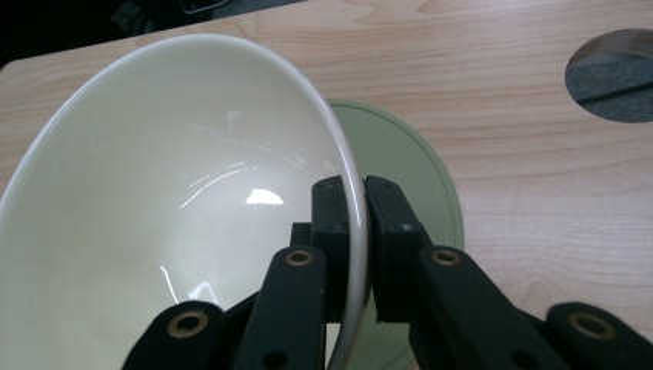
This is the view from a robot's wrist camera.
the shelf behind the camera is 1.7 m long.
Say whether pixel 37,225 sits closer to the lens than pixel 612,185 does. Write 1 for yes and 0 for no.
1
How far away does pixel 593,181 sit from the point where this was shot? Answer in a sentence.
Pixel 593,181 has a depth from the camera of 14.4 cm.
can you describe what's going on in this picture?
a black two-fingered gripper is pinching the rim of a shiny cream-coloured bowl. behind it, a flat round green item rests on a light wooden table. there's also a round hole in the tabletop near the upper right.
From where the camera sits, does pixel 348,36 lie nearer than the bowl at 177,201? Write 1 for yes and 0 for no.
0
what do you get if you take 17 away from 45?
45 minus 17 is 28.
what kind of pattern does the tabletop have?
light wood grain
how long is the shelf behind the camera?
the shelf is 1.7 m long.
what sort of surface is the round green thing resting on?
a wooden table
